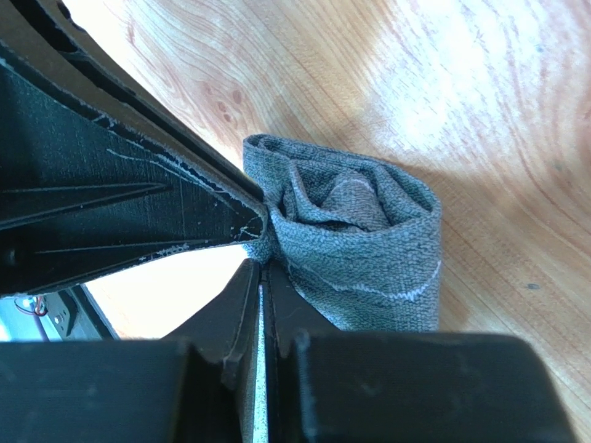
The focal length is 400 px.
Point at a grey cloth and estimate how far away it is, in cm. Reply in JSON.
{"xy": [351, 237], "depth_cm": 10.8}
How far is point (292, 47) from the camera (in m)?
0.14
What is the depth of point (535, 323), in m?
0.11
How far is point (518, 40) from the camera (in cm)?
9.6
